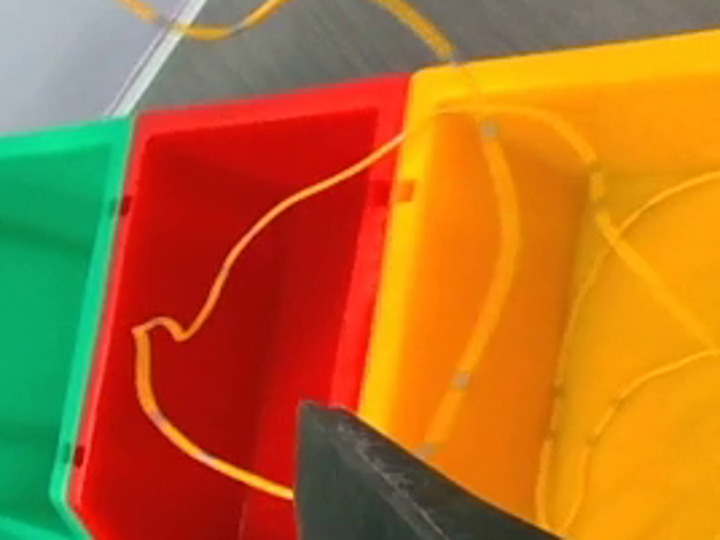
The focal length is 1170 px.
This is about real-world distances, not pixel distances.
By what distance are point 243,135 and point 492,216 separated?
0.294 feet

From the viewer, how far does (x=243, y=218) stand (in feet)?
1.43

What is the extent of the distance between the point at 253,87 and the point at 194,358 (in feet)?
0.43

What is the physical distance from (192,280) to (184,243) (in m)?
0.01

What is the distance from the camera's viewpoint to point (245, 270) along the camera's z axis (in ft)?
1.44

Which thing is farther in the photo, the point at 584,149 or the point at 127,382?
the point at 127,382

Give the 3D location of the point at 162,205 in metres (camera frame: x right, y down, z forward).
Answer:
(-0.070, -0.023, 0.408)

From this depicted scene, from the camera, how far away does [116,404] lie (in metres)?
0.40

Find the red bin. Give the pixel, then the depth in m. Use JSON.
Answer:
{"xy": [213, 366], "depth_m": 0.428}

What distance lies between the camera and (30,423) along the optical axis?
50.0 cm

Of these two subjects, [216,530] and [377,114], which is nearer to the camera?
[377,114]

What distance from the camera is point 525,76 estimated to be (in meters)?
0.31

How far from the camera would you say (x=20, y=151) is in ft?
1.50

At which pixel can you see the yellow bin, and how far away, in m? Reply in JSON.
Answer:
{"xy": [667, 288], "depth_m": 0.357}

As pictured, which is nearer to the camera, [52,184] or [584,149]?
[584,149]

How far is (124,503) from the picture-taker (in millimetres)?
398

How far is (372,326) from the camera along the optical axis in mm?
321

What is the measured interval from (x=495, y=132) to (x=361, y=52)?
0.449 ft

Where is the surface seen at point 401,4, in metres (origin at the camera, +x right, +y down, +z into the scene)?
(0.012, -0.095, 0.434)
